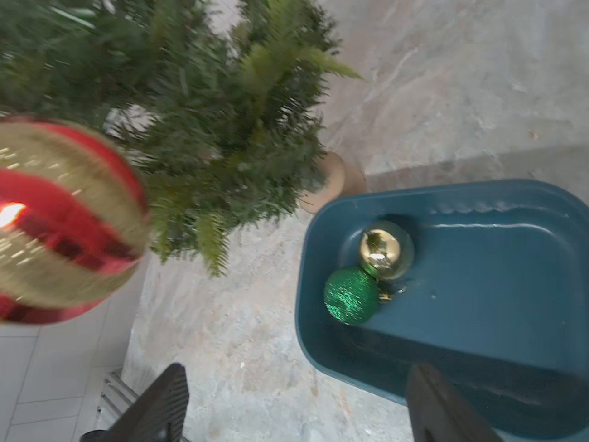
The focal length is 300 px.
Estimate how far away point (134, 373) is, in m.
0.667
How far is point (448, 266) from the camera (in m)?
0.304
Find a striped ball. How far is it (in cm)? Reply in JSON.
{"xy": [21, 210], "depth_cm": 10.2}
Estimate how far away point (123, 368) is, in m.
0.710
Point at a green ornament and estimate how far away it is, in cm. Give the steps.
Pixel: (350, 287)
Edge pixels: (324, 295), (378, 295)
Apparent size = 378 - 324 = 54 px
True size ≈ 5.6 cm
Depth = focal length × true size / apparent size = 300 × 5.6 / 54 = 31.1 cm
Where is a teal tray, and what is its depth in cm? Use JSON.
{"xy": [504, 312], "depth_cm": 26.3}
